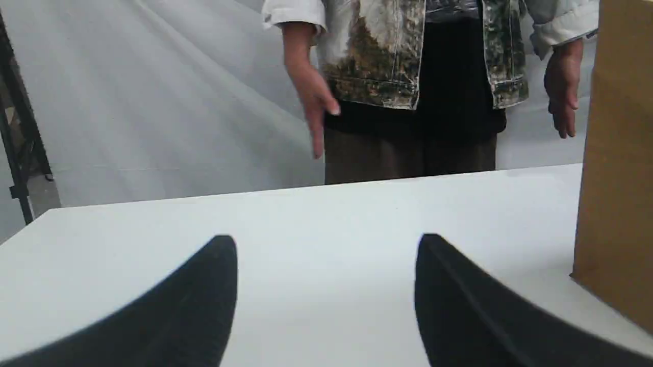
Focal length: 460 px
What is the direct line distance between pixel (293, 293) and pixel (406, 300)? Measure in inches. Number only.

4.2

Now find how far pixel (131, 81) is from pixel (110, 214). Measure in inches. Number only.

18.1

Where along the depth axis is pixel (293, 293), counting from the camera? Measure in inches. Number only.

17.2

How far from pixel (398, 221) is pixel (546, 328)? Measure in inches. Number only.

19.0

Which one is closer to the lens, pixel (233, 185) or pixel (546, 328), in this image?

pixel (546, 328)

